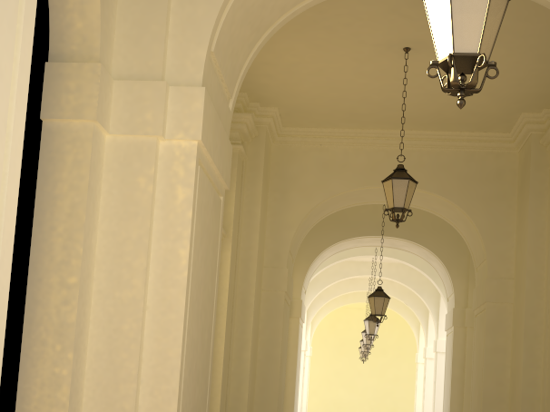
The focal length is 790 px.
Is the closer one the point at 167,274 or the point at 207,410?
the point at 167,274

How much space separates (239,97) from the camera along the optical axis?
44.4 ft

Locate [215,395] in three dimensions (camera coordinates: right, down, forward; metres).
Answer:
(-0.95, 3.01, 12.42)

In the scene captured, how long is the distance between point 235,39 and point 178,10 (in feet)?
2.49

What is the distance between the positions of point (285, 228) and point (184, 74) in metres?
8.52

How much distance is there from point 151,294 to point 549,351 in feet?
28.1

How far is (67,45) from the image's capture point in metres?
6.14

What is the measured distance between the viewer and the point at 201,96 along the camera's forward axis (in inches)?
250

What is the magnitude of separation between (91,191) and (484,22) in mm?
2997

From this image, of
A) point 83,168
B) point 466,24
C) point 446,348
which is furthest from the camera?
point 446,348

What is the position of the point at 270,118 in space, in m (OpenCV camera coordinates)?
(-0.09, -1.49, 14.14)

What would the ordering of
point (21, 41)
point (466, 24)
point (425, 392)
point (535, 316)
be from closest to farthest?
point (21, 41)
point (466, 24)
point (535, 316)
point (425, 392)

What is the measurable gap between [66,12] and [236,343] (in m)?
8.19

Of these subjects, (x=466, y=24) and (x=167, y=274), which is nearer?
(x=466, y=24)

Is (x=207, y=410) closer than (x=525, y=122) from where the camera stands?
Yes

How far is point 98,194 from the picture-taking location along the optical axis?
20.0 ft

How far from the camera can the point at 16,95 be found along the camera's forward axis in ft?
9.84

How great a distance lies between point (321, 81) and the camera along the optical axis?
12878 millimetres

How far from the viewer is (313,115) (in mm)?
14370

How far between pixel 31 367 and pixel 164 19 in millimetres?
2875

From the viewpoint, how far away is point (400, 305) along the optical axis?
35257 mm

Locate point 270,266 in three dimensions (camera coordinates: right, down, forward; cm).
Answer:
(-8, 111, 1465)

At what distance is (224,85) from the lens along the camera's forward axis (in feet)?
24.1
